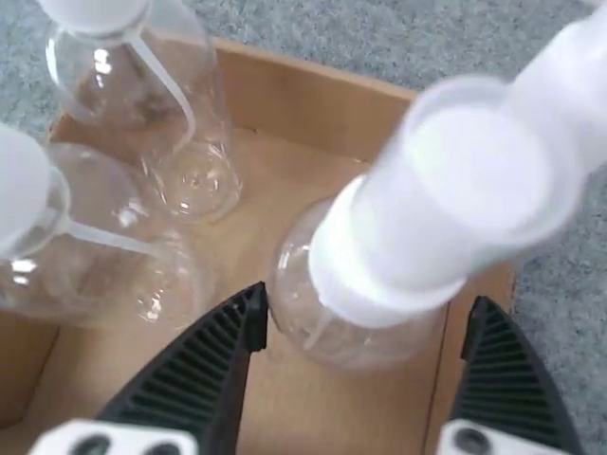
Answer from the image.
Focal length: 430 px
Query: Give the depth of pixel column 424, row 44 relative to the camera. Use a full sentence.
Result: From the lens, pixel column 424, row 44 is about 24.2 cm away.
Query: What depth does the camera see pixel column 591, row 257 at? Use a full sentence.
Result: Relative to the camera, pixel column 591, row 257 sits at a depth of 20.6 cm.
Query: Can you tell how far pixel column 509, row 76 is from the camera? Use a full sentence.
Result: From where the picture was taken, pixel column 509, row 76 is about 23.6 cm away.
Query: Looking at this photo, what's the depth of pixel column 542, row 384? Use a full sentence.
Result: Relative to the camera, pixel column 542, row 384 sits at a depth of 9.2 cm.
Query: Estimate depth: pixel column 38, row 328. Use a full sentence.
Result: Measured from the camera, pixel column 38, row 328 is 16.8 cm away.
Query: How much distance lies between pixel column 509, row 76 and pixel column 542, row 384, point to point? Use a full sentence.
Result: Measured in 3D, the distance from pixel column 509, row 76 to pixel column 542, row 384 is 19.5 cm.
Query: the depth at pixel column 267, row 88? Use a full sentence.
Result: Pixel column 267, row 88 sits 18.4 cm from the camera.
